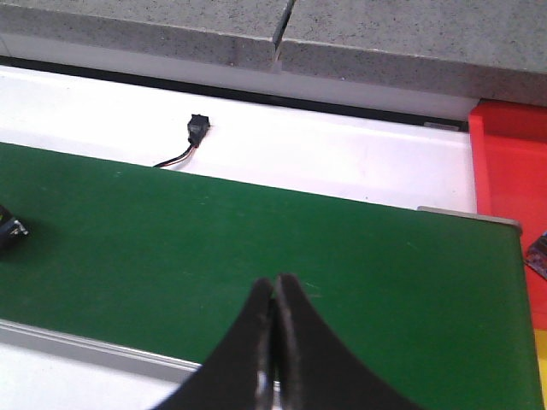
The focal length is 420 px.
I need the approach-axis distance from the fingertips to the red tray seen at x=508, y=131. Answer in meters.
0.366 m

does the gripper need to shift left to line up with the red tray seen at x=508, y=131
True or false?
False

